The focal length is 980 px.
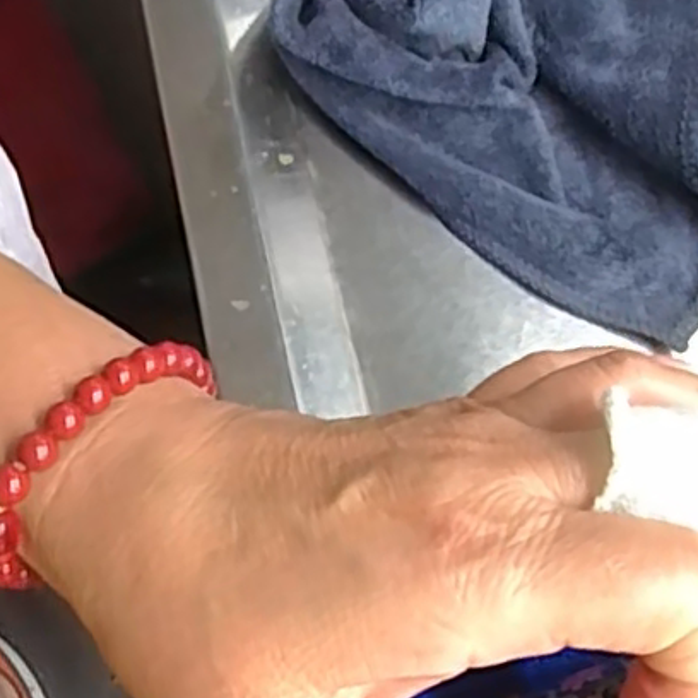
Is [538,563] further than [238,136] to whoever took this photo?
No

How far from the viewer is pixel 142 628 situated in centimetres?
18.1

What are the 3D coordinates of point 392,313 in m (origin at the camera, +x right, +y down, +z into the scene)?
(0.014, -0.012, 0.318)

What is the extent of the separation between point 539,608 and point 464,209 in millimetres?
173

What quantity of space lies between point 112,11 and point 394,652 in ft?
3.07

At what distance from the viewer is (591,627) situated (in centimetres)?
16.3

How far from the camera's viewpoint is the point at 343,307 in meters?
0.32

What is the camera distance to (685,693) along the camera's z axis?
171mm

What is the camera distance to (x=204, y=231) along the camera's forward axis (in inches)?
12.49

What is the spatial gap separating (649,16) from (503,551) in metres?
0.21

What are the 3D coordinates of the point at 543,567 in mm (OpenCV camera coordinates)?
(33, 37, 165)

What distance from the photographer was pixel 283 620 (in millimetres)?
170

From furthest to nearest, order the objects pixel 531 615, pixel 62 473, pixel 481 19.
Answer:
pixel 481 19, pixel 62 473, pixel 531 615

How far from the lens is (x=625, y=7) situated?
30.4 centimetres

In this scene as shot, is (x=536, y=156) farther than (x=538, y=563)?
Yes

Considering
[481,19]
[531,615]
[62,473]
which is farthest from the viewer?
[481,19]

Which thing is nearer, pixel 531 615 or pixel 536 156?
pixel 531 615

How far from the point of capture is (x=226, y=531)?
182 millimetres

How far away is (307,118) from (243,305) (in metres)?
0.07

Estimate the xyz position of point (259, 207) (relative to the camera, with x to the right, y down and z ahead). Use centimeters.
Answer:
(-2.8, -4.5, 31.6)

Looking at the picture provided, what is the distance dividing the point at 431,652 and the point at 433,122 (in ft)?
0.66

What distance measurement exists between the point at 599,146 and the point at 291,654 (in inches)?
8.70

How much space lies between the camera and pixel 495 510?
0.17 meters
